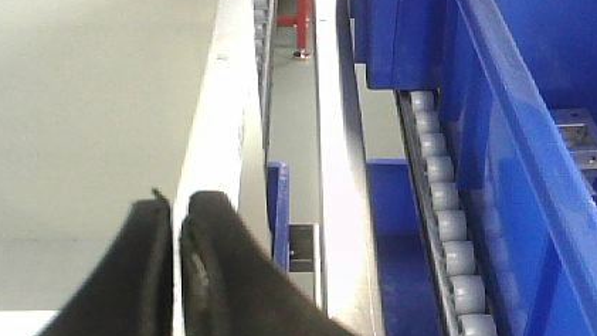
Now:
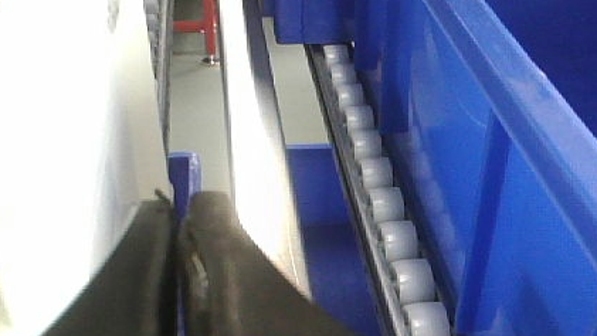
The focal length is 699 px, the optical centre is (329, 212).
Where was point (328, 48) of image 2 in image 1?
[415, 94]
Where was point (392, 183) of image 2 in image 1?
[465, 236]
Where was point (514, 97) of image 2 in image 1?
[565, 223]
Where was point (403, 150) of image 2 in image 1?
[477, 205]
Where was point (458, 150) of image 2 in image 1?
[523, 234]
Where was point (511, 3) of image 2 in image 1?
[592, 62]
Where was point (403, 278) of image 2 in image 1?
[469, 332]
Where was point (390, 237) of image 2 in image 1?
[460, 291]
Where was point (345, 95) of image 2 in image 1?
[428, 144]
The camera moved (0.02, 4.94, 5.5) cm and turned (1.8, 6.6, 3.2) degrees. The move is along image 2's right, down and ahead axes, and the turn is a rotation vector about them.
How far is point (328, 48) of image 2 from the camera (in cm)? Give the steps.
Same point in image 1: (415, 94)
Lens distortion: small
Without the rotation = (415, 94) rotated by (-1.8, -6.6, -3.2) degrees = (328, 115)
Disparity in y = 115 - 48 = 67 px
Pixels from centre = 115 - 212 = -97 px
Depth = (focal length * move down - pixels from centre * move ahead) / disparity = (699 * 4.94 - (-97) * 5.5) / 67 = (3453.06 - (-533.5)) / 67 = 3986.56 / 67 = 59.5 cm
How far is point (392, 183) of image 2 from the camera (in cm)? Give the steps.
Same point in image 1: (465, 236)
Lens distortion: small
Without the rotation = (465, 236) rotated by (-1.8, -6.6, -3.2) degrees = (385, 252)
Disparity in y = 252 - 183 = 69 px
Pixels from centre = 252 - 212 = 40 px
Depth = (focal length * move down - pixels from centre * move ahead) / disparity = (699 * 4.94 - 40 * 5.5) / 69 = (3453.06 - 220) / 69 = 3233.06 / 69 = 46.9 cm
